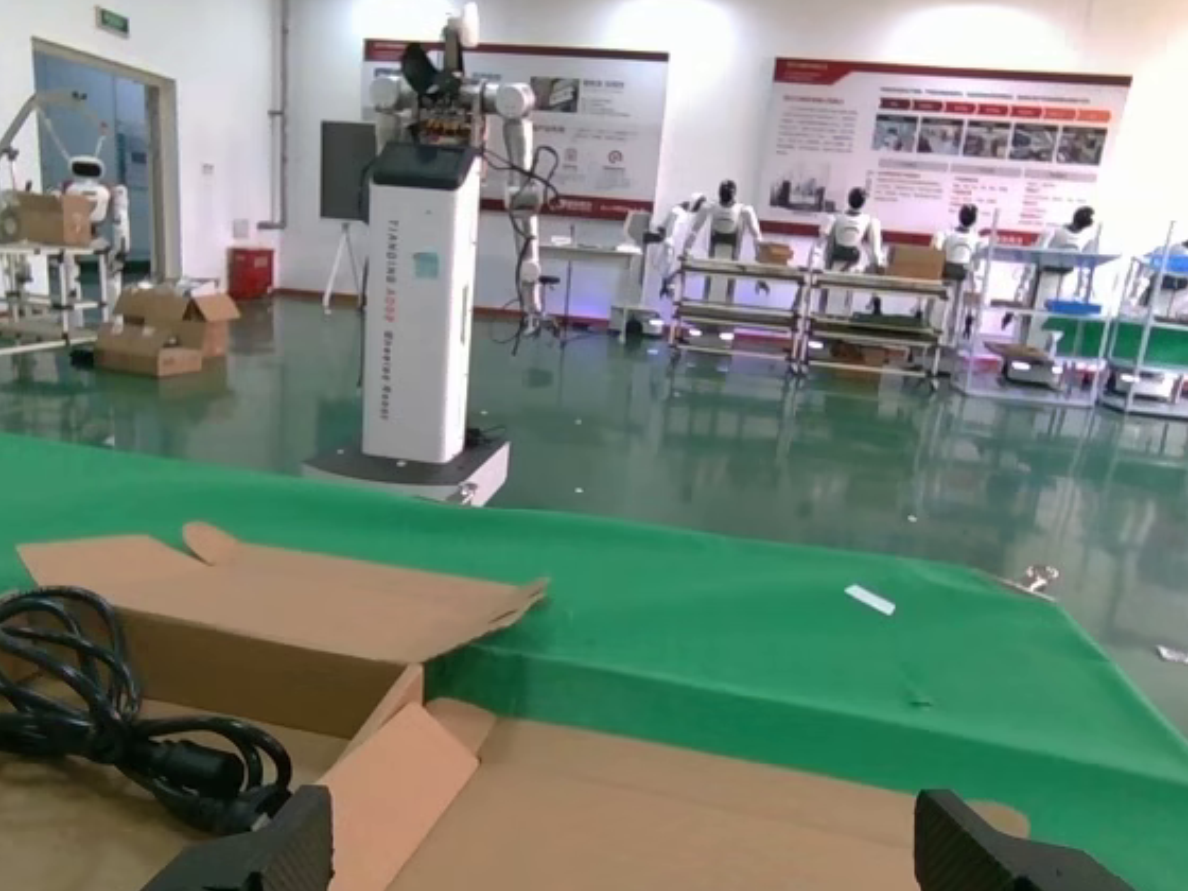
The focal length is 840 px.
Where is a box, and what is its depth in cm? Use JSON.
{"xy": [911, 261], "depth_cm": 558.9}
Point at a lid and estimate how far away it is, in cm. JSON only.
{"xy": [355, 607], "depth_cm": 57.0}
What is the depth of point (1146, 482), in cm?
399.4
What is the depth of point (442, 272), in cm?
251.8
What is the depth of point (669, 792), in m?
0.430
